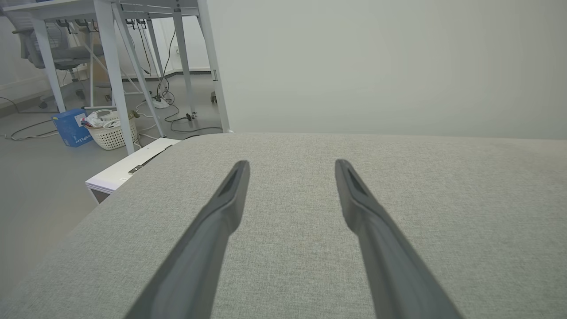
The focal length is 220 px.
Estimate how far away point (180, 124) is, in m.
1.562
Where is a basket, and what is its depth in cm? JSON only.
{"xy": [107, 136], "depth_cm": 123.7}
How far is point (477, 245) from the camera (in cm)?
22.1
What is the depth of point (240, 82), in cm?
70.2
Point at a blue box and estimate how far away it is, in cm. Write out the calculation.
Pixel: (73, 132)
Edge pixels: (67, 110), (79, 145)
Span in the image = √((79 - 67)² + (145 - 110)²) = 37 px
Real span ≈ 22.7 cm
Distance = focal length × real span / span in the image = 220 × 22.7 / 37 = 135.0 cm
